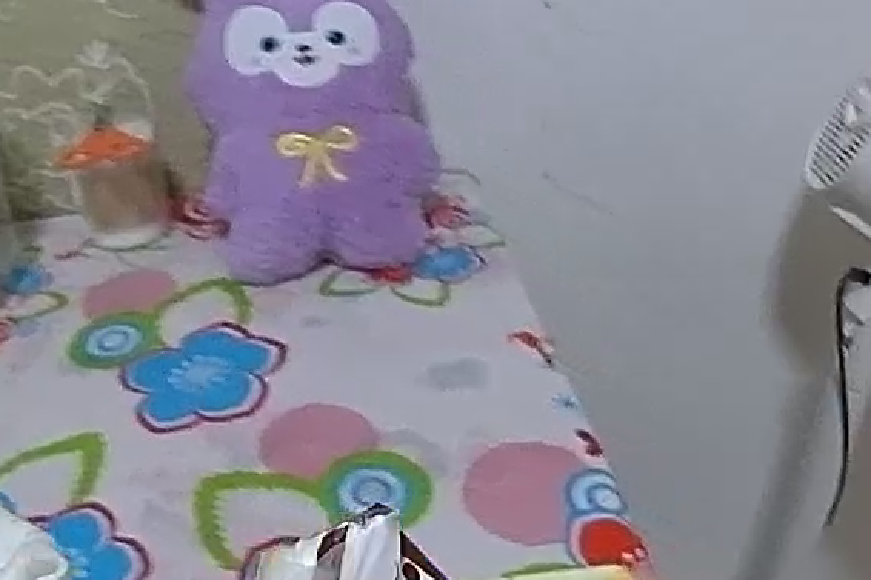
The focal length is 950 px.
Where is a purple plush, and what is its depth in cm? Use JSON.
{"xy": [325, 163], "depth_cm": 51.7}
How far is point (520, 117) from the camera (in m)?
0.65
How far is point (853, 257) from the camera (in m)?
0.73
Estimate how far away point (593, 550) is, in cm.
35.8
